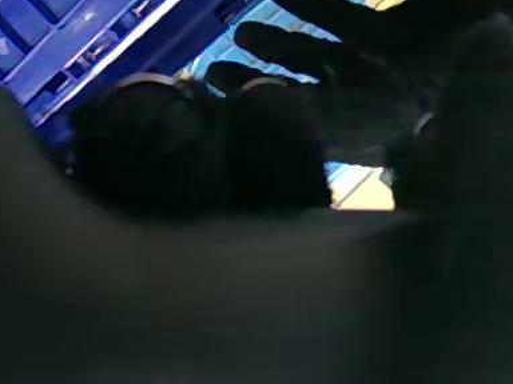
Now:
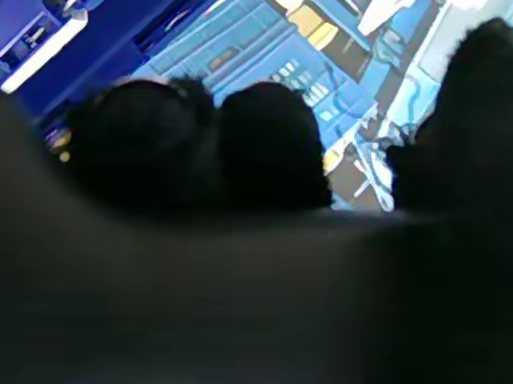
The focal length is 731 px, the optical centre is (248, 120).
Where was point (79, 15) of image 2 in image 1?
out of view
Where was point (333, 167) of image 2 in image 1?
hidden
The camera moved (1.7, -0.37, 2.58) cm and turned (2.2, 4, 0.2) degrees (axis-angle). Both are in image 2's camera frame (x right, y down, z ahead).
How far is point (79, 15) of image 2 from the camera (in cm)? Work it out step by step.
In image 1: out of view, so can't triangulate
Depth by eye ≈ 30.4 cm
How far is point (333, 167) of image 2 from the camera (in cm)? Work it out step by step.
In image 1: hidden, so can't triangulate
Depth by eye ≈ 64.2 cm
